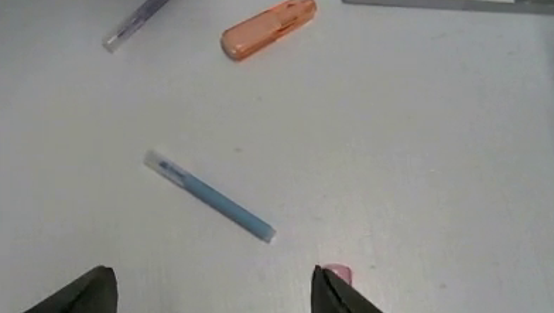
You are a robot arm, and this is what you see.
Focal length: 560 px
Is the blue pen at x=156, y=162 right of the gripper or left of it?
Left.
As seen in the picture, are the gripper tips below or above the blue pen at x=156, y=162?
Below.
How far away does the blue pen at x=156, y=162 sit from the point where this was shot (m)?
0.441 m.
